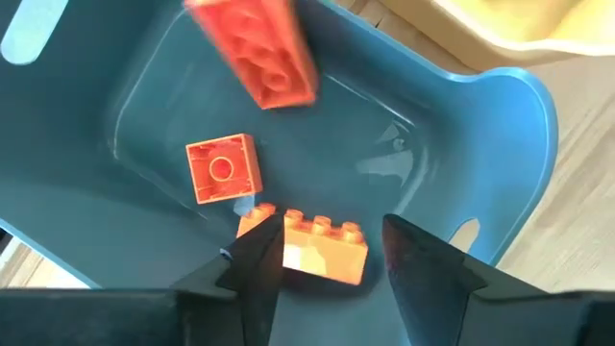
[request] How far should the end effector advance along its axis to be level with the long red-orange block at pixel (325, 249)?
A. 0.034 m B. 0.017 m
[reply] A. 0.034 m
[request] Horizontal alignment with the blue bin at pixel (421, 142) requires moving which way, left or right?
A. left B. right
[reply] B. right
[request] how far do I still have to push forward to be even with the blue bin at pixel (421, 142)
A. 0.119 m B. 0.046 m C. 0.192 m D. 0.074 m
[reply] D. 0.074 m
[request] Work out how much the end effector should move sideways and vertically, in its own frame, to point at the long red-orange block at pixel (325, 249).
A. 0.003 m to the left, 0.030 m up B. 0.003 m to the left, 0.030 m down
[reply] B. 0.003 m to the left, 0.030 m down
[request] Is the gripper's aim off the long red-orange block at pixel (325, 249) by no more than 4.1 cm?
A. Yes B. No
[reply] A. Yes
